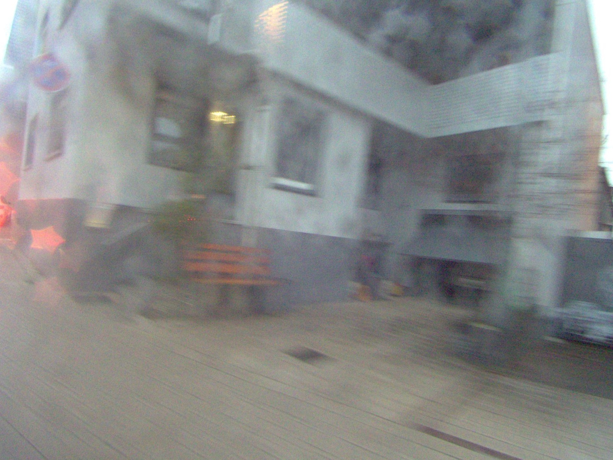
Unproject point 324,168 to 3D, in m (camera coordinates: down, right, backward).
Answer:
(-1.13, 0.35, -7.33)

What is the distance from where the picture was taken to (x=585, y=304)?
746 cm

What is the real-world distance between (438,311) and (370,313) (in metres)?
1.95

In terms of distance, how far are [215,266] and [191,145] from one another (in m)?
2.74

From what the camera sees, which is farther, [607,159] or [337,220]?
[337,220]

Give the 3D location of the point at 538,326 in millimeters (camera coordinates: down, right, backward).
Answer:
(1612, 4024, -6487)

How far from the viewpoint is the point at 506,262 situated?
17.6 ft

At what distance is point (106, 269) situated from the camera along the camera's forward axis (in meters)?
6.30

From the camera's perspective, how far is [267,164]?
6.50 metres

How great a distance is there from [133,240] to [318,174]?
11.6ft

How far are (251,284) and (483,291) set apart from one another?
21.2ft

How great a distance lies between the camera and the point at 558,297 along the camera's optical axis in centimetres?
779

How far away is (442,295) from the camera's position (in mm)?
10790

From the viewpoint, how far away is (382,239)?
1057cm

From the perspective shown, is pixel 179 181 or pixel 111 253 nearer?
pixel 111 253

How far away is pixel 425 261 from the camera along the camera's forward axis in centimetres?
1079

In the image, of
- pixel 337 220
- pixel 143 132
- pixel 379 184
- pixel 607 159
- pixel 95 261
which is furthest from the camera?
pixel 379 184

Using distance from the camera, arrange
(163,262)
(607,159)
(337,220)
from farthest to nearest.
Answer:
(337,220), (163,262), (607,159)

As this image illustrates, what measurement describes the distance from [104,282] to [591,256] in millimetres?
9097

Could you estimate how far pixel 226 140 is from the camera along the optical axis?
20.4ft

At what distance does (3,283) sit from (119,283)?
1.85 m

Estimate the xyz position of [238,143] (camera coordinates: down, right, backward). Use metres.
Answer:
(-1.35, -1.11, -6.20)
